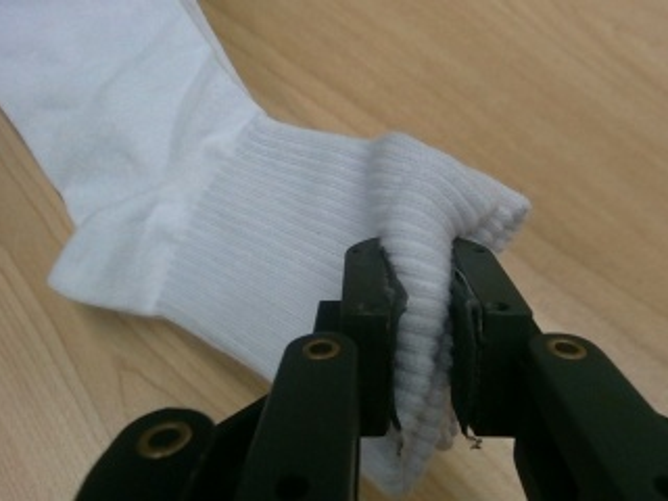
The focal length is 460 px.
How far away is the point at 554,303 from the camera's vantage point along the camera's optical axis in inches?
5.63

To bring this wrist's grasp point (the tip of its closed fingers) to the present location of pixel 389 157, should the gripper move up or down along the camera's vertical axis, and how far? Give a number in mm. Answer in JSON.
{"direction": "up", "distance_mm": 31}

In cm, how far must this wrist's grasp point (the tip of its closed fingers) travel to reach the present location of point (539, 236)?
6.9

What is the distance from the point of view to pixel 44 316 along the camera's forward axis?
0.581ft

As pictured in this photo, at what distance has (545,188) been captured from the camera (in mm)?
160

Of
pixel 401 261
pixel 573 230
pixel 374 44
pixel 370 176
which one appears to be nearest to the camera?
pixel 401 261

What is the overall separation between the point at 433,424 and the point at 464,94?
14.1cm

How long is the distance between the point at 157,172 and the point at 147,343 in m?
0.060

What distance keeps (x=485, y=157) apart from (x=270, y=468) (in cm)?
14.9

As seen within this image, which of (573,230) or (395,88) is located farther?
(395,88)

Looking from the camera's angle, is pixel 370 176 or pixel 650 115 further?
pixel 650 115

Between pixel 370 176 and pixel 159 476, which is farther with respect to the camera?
pixel 370 176

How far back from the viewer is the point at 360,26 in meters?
0.211

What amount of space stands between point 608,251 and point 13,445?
0.685 feet

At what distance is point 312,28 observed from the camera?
21.6 cm

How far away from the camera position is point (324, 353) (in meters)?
0.072

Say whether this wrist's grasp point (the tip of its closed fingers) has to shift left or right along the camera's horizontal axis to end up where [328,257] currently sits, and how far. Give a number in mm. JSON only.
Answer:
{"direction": "left", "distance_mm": 20}

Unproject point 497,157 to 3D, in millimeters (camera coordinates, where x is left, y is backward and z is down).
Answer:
(-63, -169, -36)

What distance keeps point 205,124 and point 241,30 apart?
0.287 ft

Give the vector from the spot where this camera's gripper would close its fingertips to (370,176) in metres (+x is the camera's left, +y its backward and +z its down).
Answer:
(0.009, -0.009, -0.026)

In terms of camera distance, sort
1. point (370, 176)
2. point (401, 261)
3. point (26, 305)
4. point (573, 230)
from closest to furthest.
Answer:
point (401, 261)
point (370, 176)
point (573, 230)
point (26, 305)

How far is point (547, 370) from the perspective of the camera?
0.062m

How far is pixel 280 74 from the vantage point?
207mm

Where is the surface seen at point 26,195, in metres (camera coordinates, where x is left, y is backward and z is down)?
(0.130, -0.204, -0.023)

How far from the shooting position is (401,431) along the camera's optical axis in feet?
0.291

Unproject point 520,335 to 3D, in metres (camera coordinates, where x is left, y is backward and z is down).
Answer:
(-0.031, -0.072, 0.014)

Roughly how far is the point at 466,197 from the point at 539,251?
0.056m
